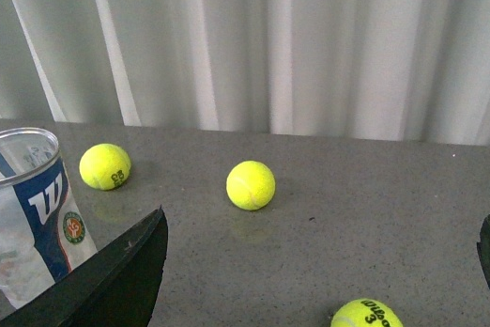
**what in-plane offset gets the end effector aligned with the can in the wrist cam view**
left: 19.3 cm and down: 13.4 cm

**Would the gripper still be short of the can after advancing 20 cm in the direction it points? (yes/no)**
no

